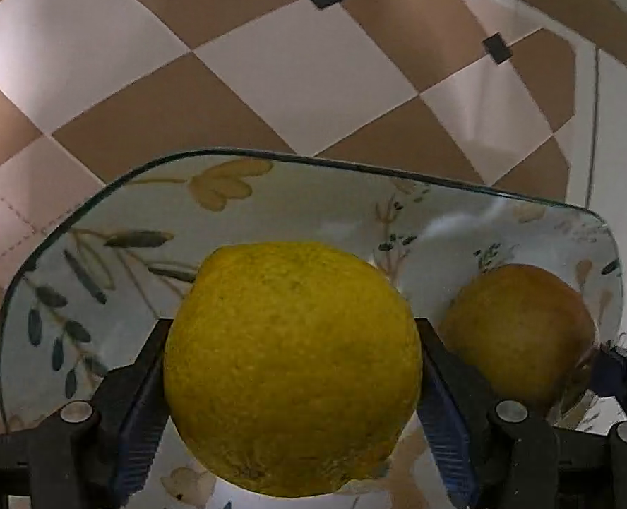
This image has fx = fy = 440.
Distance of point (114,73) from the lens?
11.3 cm
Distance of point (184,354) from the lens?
8.6 cm
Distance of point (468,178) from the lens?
16.9 cm
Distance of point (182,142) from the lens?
12.6 cm
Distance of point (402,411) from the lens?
9.4 cm
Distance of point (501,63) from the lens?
16.3 cm
